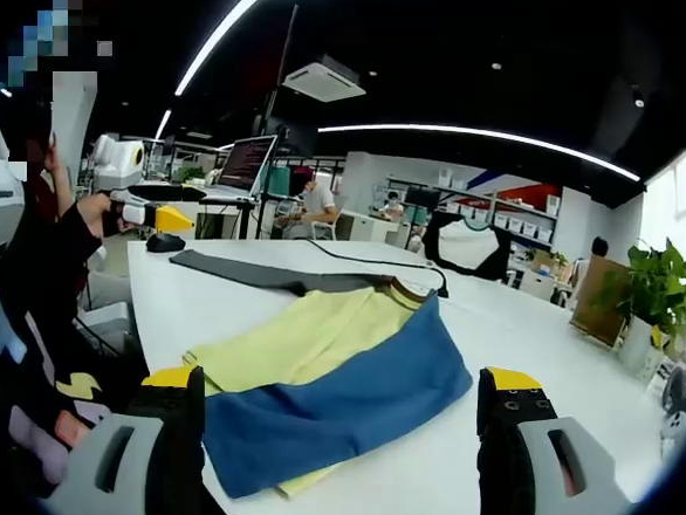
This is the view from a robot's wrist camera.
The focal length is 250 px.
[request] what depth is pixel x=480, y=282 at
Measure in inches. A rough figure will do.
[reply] 35 inches
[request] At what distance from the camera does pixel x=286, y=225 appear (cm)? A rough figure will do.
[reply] 256 centimetres
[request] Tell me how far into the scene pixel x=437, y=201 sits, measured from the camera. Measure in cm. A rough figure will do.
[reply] 378 centimetres
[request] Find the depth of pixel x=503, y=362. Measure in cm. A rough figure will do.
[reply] 30 centimetres
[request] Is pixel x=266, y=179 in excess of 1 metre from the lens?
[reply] yes
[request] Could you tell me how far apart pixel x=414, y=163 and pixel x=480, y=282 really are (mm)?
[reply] 5548 millimetres
